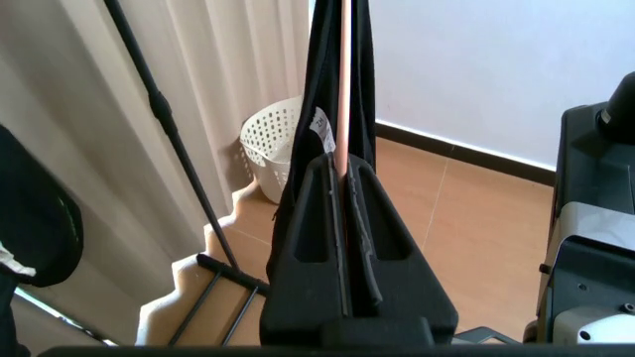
Pixel (411, 166) has a depth from the camera of 1.59 m.
The camera's distance to pixel (434, 24) is greater than its distance to pixel (27, 25) by 0.67 m.
Between pixel (544, 130) and pixel (109, 131), the one closer to the camera is pixel (109, 131).
Of the two, pixel (538, 233) and pixel (126, 26), the farther is pixel (538, 233).
The real-world distance between pixel (434, 24) and pixel (538, 233) is approximately 0.94 m.
